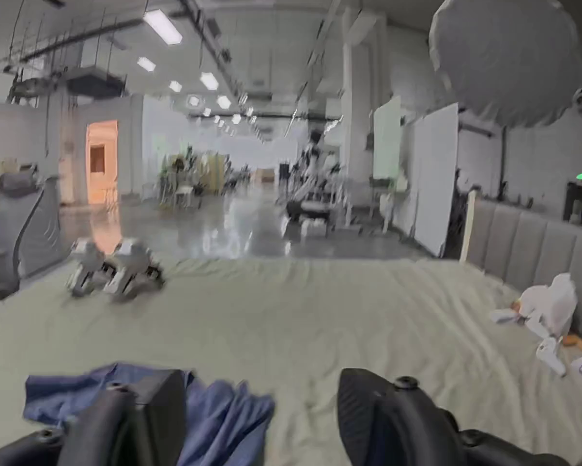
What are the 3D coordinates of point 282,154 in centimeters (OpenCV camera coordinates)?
(-22.5, -218.9, 752.2)

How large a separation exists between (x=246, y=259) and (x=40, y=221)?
2.149 metres

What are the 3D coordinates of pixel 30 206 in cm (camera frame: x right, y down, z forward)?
(-133.7, -16.6, 98.2)

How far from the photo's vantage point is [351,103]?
5732 millimetres

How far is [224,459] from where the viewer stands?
291mm

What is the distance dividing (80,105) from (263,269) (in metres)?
7.934

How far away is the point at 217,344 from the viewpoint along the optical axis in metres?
0.577

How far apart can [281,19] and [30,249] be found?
23.665 ft

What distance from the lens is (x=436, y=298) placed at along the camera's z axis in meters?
0.876

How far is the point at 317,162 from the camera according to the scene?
427.4 centimetres

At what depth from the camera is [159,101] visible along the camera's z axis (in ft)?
20.989

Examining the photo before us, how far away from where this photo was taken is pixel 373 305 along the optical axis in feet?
2.704

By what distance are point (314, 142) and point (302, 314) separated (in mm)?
3892

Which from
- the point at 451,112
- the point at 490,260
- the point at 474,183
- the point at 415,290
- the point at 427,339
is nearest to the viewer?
the point at 427,339

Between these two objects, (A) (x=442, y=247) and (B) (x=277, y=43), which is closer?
(A) (x=442, y=247)

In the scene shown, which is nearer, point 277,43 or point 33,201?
point 33,201

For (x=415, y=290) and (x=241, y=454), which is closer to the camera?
(x=241, y=454)

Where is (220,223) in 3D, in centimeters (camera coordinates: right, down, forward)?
(-116.3, -16.7, 441.4)

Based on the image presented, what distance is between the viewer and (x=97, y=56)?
490.4cm

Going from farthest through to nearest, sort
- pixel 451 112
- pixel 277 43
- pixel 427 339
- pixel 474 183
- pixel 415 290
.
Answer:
pixel 474 183, pixel 277 43, pixel 451 112, pixel 415 290, pixel 427 339

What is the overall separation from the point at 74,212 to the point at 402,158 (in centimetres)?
677.5

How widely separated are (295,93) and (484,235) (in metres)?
7.861

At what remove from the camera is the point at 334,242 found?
354.0 cm
